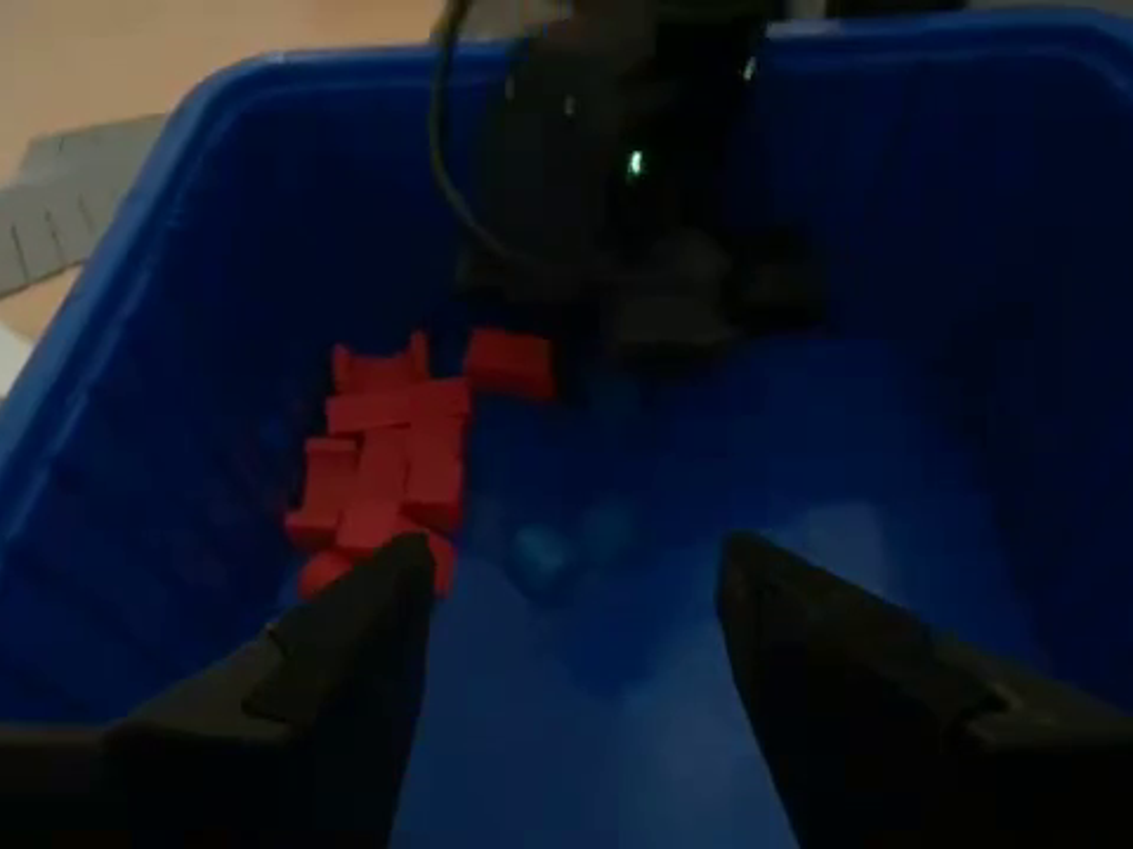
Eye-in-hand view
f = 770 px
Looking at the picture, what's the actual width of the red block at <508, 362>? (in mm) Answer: 36 millimetres
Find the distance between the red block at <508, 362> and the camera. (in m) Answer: 0.470 metres
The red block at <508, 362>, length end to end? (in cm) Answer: 5.5 centimetres
